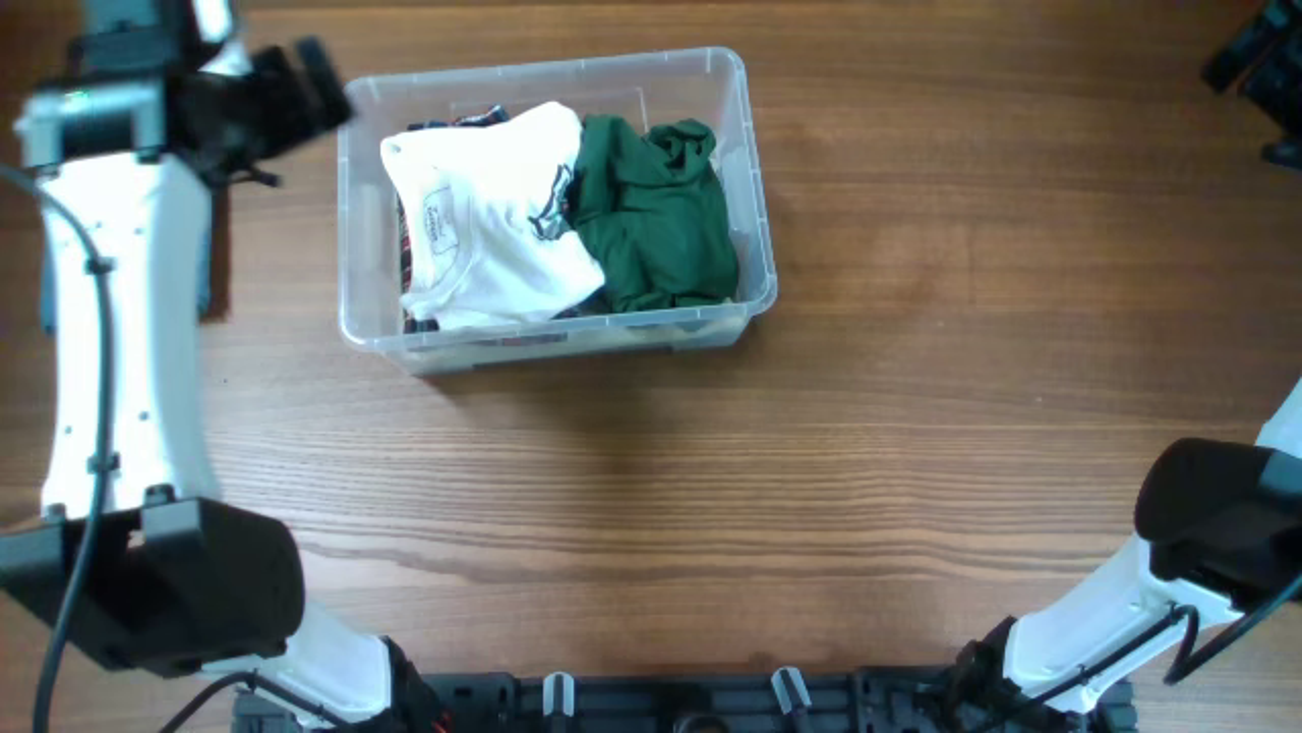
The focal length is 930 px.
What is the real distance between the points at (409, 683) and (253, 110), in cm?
42.3
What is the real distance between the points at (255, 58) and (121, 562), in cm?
34.6
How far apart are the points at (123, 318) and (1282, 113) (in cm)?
68.8
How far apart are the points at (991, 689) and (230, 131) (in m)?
0.65
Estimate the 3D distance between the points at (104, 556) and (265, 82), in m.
0.34
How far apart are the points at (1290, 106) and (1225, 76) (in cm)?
4.6
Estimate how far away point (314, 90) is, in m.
0.65
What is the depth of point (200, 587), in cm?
42.2
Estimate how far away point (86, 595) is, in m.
0.41
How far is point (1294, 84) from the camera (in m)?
0.59
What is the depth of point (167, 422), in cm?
42.4
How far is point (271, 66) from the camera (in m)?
0.63
